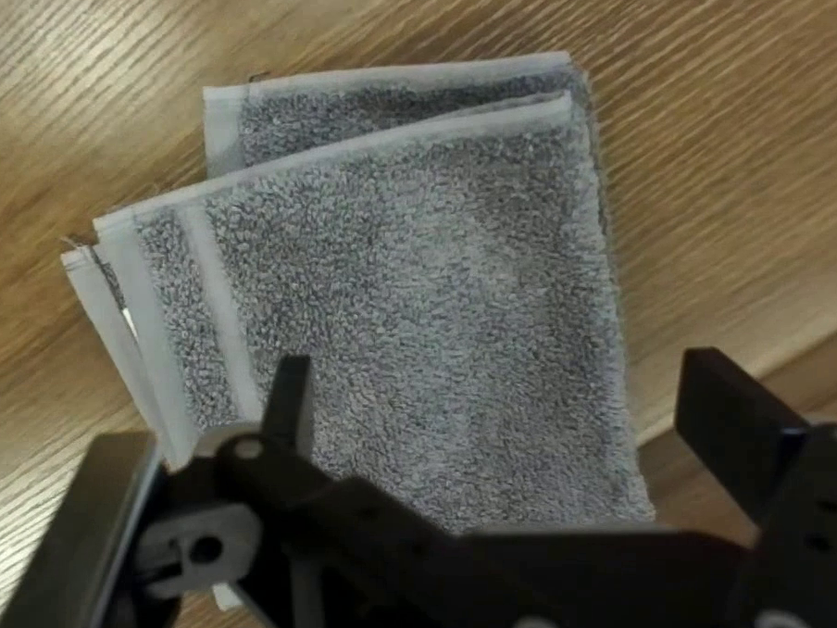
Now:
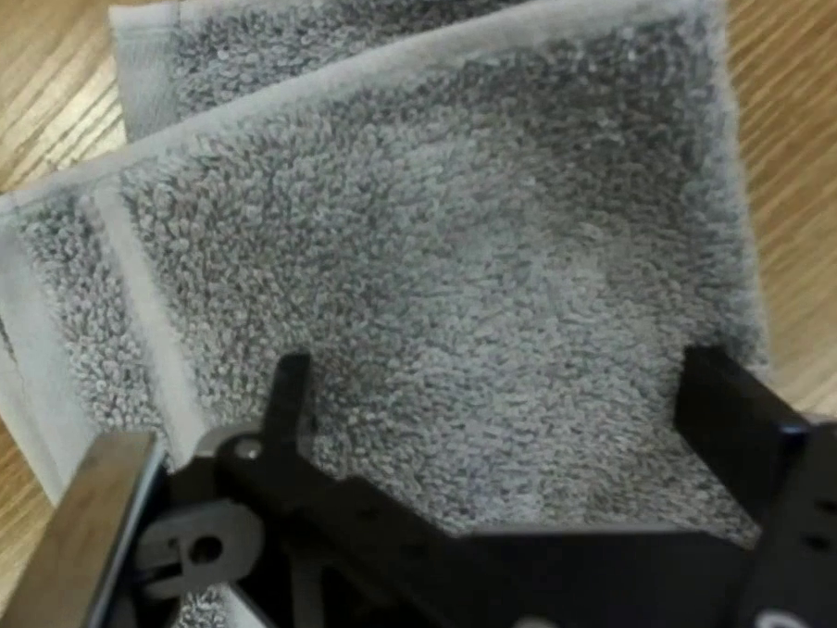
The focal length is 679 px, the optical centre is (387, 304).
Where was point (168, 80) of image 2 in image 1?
[238, 135]
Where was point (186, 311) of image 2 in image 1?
[243, 289]
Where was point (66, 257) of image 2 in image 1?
[166, 250]
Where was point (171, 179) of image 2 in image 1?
[241, 204]
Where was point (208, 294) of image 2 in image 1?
[259, 279]
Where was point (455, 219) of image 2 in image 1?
[422, 241]
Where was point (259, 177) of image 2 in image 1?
[299, 208]
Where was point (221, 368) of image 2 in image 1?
[263, 328]
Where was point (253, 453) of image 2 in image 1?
on the gripper
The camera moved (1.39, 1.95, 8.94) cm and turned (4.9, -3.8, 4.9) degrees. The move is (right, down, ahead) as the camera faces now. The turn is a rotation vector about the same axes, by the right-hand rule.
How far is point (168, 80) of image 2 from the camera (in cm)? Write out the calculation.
Match in image 1: (238, 135)
Lens distortion: small
With the camera's turn undone = (238, 135) rotated by (-4.9, 3.8, -4.9) degrees = (276, 208)
Disparity in y = 208 - 80 = 128 px
Pixels from centre = 208 - 304 = -96 px
Depth = (focal length × move down - pixels from centre × move ahead) / disparity = (679 × 1.95 - (-96) × 8.94) / 128 = (1324.05 - (-858.24)) / 128 = 2182.29 / 128 = 17.0 cm
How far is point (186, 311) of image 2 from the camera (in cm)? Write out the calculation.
Match in image 1: (243, 289)
Lens distortion: small
With the camera's turn undone = (243, 289) rotated by (-4.9, 3.8, -4.9) degrees = (291, 357)
Disparity in x = 291 - 186 = 105 px
Pixels from centre = 291 - 387 = -96 px
Depth = (focal length × move right - pixels from centre × move ahead) / disparity = (679 × 1.39 - (-96) × 8.94) / 105 = (943.81 - (-858.24)) / 105 = 1802.05 / 105 = 17.2 cm
